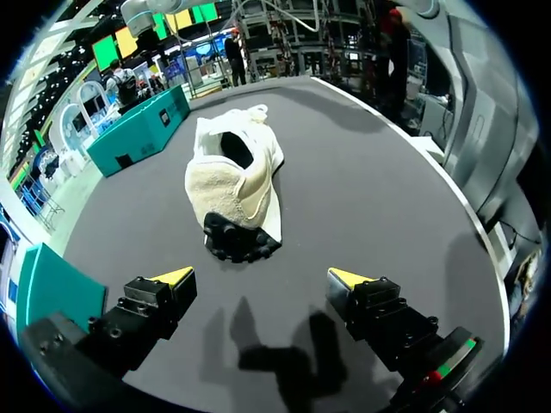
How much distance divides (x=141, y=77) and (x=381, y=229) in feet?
18.774

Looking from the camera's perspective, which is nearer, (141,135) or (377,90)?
(141,135)

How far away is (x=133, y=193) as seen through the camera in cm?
34.5

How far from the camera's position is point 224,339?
142mm

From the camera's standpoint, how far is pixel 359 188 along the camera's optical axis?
239 millimetres

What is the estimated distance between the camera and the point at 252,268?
7.56 inches

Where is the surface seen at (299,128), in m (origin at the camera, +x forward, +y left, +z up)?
(0.378, -0.068, 0.170)

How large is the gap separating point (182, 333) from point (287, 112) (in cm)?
52.2

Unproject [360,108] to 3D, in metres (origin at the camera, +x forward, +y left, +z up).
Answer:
(0.430, -0.268, 0.281)

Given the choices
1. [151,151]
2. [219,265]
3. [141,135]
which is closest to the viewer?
[219,265]

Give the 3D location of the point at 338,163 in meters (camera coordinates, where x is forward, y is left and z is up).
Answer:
(0.280, -0.116, 0.068)

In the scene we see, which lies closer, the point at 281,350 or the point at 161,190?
the point at 281,350

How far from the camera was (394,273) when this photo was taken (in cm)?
15.3

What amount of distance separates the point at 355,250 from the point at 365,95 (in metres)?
3.075

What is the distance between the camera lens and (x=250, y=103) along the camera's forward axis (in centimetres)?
55.8

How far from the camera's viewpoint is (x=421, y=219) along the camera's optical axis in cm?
18.4

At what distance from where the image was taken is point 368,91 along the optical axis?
7.026 ft

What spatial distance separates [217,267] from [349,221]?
0.168 metres

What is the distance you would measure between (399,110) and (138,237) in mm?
2978

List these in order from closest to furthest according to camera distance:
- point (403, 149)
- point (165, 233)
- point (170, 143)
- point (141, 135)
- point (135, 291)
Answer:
point (135, 291) < point (165, 233) < point (403, 149) < point (141, 135) < point (170, 143)

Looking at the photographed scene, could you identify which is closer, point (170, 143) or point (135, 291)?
point (135, 291)

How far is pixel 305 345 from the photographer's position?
12.9 centimetres

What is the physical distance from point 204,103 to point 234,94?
5.78 inches
